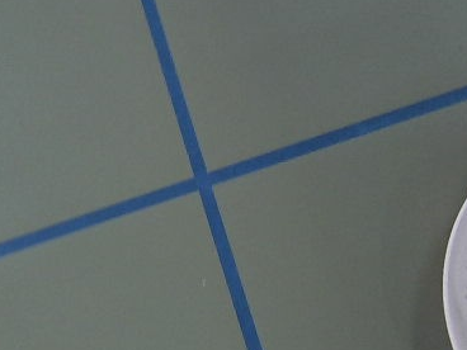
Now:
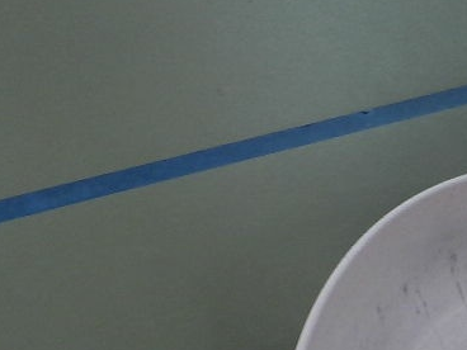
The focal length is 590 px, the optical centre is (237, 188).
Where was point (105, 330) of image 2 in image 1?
[405, 199]
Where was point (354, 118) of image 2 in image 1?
out of view
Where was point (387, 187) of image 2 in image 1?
out of view
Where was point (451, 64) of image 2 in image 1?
out of view
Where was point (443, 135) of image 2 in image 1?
out of view
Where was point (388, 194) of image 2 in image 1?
out of view
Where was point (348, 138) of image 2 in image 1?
out of view
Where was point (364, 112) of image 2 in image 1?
out of view
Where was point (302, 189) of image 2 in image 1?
out of view
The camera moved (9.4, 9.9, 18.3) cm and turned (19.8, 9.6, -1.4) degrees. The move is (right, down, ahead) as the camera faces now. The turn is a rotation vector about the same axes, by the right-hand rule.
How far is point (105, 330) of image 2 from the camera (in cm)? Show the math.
In image 1: (405, 199)
Lens distortion: small
Without the rotation = (405, 199) rotated by (-19.8, -9.6, 1.4) degrees = (306, 412)
Shift in x = 306 - 105 = 201 px
Pixels from centre = 306 - 237 = 69 px
Depth = (focal length * move right - pixels from centre * move ahead) / shift = (590 * 9.4 - 69 * 18.3) / 201 = (5546 - 1262.7) / 201 = 4283.3 / 201 = 21.3 cm
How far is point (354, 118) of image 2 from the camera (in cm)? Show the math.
In image 1: out of view, so can't triangulate
Depth: about 26.8 cm
